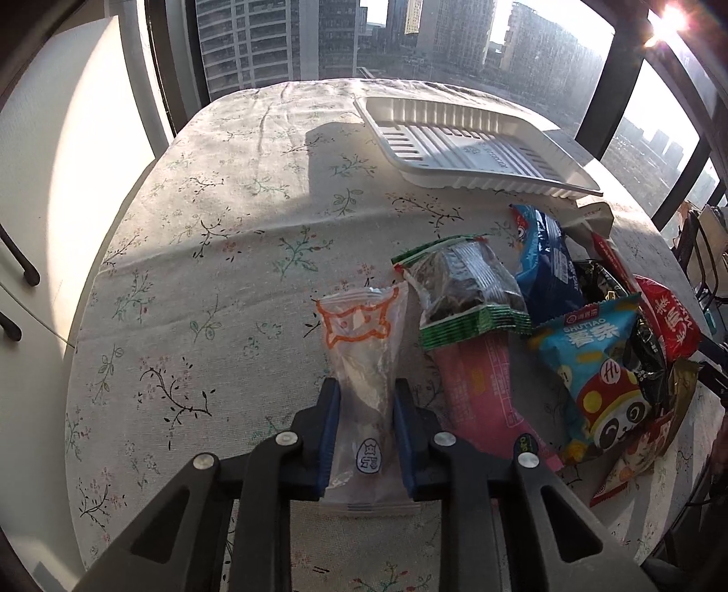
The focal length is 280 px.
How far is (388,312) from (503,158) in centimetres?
28.5

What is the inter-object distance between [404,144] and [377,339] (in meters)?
0.24

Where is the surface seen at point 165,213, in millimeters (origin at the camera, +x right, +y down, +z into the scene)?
(-181, -93, 195)

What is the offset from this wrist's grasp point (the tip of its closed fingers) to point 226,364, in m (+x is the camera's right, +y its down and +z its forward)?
(-0.073, -0.009, 0.003)

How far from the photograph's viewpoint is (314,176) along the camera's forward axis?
0.712ft

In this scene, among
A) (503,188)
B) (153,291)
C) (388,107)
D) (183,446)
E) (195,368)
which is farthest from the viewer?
(388,107)

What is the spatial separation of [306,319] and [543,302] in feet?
0.43

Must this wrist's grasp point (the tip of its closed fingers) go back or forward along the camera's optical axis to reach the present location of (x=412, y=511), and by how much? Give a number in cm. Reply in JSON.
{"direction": "back", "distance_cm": 2.7}

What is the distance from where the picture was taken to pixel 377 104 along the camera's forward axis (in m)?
0.28

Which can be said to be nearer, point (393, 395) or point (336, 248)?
point (393, 395)

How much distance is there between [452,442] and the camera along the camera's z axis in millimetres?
75

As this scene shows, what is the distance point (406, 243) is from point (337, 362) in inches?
3.87

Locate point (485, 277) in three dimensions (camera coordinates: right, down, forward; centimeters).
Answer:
(5.8, -1.8, 12.6)

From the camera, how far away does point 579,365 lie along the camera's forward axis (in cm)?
10.0

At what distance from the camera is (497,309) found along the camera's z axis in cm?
11.3

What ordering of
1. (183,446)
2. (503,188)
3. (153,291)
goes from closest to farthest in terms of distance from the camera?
(183,446), (153,291), (503,188)

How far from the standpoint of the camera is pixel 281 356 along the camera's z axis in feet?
0.45

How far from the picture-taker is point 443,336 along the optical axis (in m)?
0.12

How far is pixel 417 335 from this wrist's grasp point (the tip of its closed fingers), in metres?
0.04

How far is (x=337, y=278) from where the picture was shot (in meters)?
0.16

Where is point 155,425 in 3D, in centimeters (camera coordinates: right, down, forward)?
(-11.4, 6.0, 11.2)

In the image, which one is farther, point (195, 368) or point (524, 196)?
point (524, 196)

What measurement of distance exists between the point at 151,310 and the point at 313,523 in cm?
16.0

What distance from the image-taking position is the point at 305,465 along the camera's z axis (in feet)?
0.23

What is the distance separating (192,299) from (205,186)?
131 millimetres

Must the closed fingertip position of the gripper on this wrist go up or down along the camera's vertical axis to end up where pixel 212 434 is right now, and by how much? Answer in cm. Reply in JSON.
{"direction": "down", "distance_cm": 2.4}

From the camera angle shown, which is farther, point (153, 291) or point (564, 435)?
point (153, 291)
